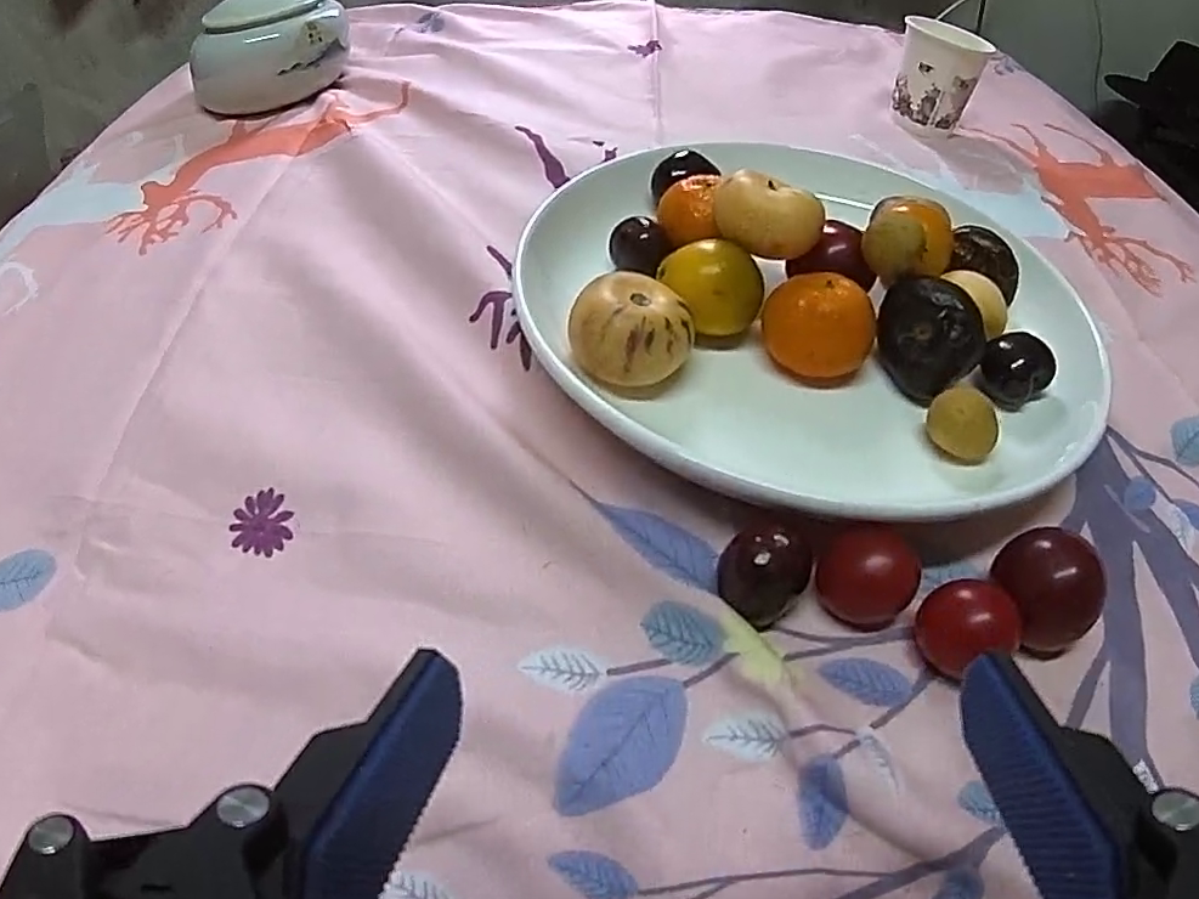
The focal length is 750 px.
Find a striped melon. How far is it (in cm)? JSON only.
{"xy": [631, 329], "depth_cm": 25.2}
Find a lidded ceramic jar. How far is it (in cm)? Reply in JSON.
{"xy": [266, 46], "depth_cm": 41.8}
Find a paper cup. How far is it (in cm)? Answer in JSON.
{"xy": [940, 77], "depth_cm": 47.9}
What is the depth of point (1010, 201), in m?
0.45
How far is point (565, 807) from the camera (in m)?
0.17
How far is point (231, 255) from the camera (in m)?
0.32
